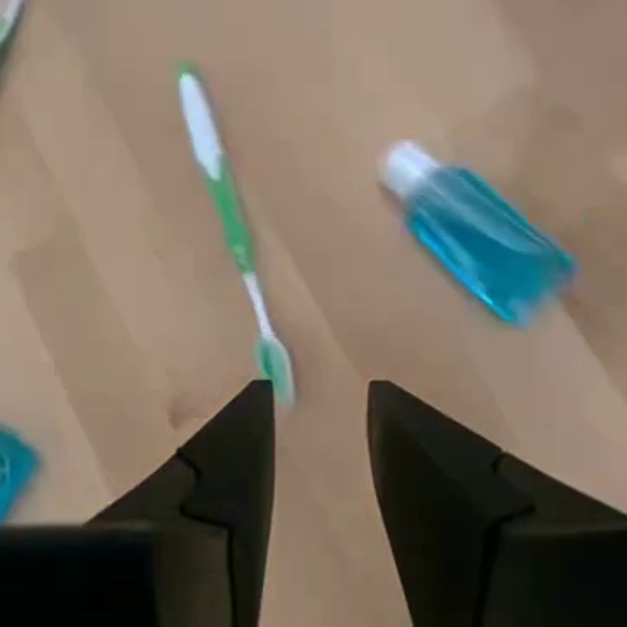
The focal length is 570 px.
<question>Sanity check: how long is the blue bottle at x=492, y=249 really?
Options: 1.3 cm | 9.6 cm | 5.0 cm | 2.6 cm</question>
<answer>9.6 cm</answer>
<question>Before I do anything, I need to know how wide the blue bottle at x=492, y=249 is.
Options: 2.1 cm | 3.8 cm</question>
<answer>3.8 cm</answer>
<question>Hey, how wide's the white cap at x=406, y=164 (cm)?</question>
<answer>2.4 cm</answer>
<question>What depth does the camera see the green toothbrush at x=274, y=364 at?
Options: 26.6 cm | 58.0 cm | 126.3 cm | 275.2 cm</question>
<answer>26.6 cm</answer>
